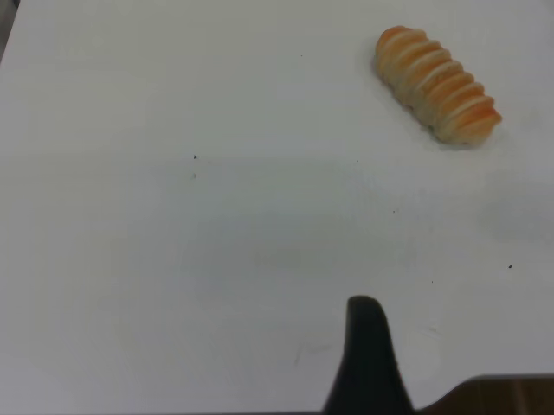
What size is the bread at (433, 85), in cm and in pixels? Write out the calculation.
Physical size ~ 14.7 cm
Opposite edges: (382, 34), (486, 138)
Size in pixels = sqrt((486 - 382)**2 + (138 - 34)**2) = 147 px
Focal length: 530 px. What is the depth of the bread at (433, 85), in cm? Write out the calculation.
Distance = focal length * physical size / size in pixels = 530 * 14.7 / 147 = 53.0 cm
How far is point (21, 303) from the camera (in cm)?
42.7
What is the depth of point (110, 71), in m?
0.545
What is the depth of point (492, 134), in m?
0.518
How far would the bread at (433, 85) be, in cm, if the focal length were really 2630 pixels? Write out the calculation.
Distance = focal length * physical size / size in pixels = 2630 * 14.7 / 147 = 263.0 cm
